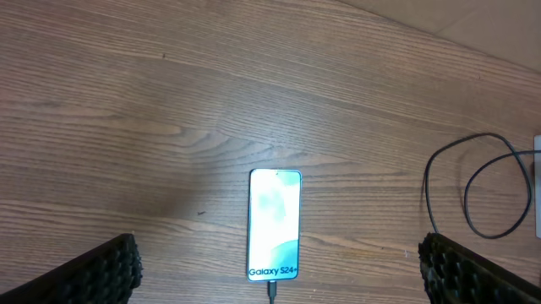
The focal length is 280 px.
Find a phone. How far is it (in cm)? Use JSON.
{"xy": [275, 184], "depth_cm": 39.2}
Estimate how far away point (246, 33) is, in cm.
40.0
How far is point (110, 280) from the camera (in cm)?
7.3
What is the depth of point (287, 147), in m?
0.410
